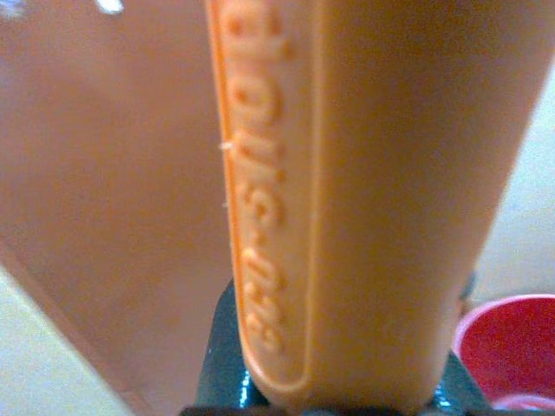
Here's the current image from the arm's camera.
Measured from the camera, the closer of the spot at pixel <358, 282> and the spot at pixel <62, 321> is the spot at pixel <358, 282>.
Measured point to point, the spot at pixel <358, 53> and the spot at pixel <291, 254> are 0.03m apart.
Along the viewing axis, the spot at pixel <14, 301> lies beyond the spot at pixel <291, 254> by 0.60m.
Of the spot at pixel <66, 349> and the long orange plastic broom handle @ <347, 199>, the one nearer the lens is the long orange plastic broom handle @ <347, 199>.
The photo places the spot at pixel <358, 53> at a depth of 0.04m.
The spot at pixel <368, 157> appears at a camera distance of 0.05m.
